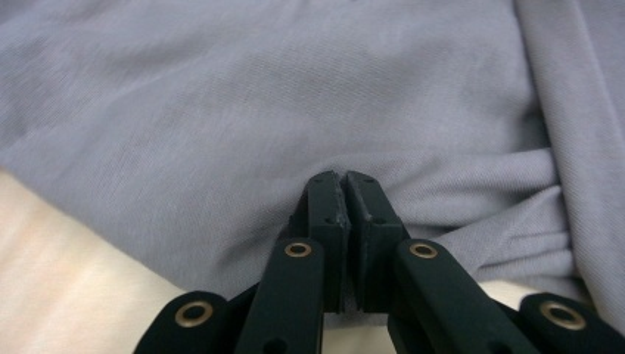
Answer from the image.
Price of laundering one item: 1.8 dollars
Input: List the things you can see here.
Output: Gripper, grey cloth, pale tabletop
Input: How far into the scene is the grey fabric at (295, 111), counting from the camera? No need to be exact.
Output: In this image, the depth of the grey fabric at (295, 111) is roughly 0.12 meters.
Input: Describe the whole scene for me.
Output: A soft grey cloth lies spread over a pale, wood-coloured surface, with folds and creases towards the right. A black gripper with brass-coloured rings at its joints comes in from the bottom, its two fingers close together at the cloth.
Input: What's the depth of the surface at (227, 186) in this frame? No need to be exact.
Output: The camera sees the surface at (227, 186) at a depth of 0.10 meters.
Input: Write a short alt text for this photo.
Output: A black robotic gripper reaches down to a piece of grey fabric on a pale surface.
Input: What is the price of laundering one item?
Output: 1.8 dollars
